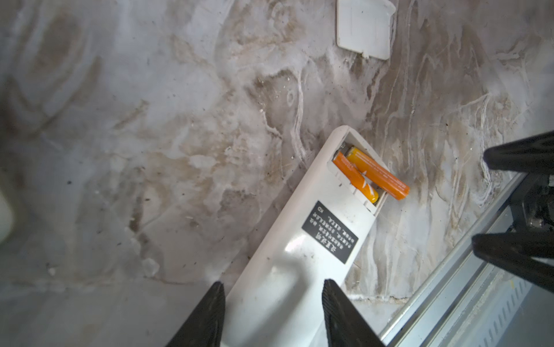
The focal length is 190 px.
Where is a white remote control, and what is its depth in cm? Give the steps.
Pixel: (299, 255)
Endpoints: (271, 227), (346, 276)
Apparent span = √((346 − 271)² + (276 − 227)²) = 90 px
True span ≈ 5.3 cm
Distance = focal length × true span / apparent span = 190 × 5.3 / 90 = 11.2 cm
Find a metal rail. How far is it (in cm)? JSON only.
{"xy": [449, 270], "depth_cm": 18.5}
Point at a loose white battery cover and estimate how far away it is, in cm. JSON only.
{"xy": [364, 27], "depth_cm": 14.1}
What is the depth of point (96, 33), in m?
0.086
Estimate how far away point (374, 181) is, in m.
0.126
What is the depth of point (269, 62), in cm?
11.6
